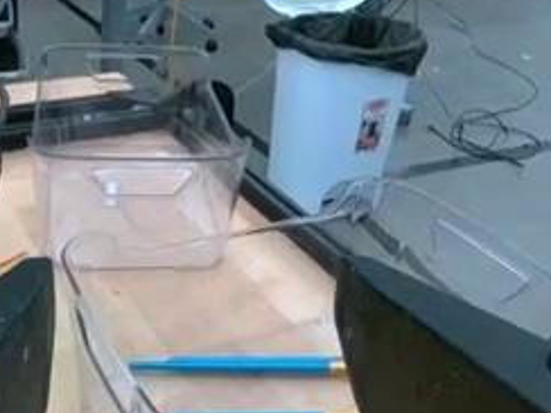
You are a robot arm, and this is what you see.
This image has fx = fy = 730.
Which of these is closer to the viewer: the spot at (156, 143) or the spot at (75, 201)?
The spot at (75, 201).

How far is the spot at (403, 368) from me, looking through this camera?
About 0.092 m.

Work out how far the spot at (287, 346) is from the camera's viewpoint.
About 0.525 m.

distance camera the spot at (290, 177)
About 2.376 m.

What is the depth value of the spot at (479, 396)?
About 0.077 m.

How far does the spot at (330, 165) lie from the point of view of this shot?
About 2.313 m.

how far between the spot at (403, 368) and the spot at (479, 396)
About 0.015 m.

